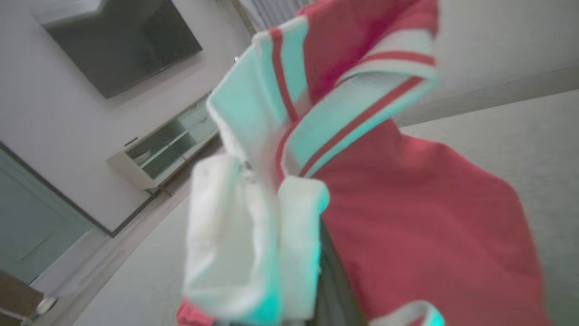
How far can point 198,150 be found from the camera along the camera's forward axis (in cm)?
209.9

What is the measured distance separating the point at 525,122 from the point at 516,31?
0.317 metres

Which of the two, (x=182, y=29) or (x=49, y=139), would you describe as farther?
(x=182, y=29)

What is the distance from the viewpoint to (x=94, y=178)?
5.698 feet

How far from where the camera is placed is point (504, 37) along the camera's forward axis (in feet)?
1.228

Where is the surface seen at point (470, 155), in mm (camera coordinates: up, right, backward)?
(24, 163, -198)

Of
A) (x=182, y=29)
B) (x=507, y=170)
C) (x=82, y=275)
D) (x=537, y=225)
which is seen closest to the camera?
(x=537, y=225)

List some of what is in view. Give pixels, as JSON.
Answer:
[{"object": "raised garment", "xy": [406, 213]}]

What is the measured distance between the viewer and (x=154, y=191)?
2.028 m

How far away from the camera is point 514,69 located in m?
0.329

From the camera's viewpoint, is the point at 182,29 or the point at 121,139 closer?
the point at 121,139

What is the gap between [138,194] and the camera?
1950 mm

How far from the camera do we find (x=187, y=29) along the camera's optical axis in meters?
2.278

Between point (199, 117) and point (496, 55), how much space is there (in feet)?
7.066

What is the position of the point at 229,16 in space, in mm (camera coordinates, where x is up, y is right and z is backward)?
(2078, -763, -2772)

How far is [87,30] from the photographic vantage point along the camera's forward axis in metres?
1.662

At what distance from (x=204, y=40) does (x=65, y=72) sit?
1.374m

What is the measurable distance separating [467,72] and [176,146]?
2.095 m
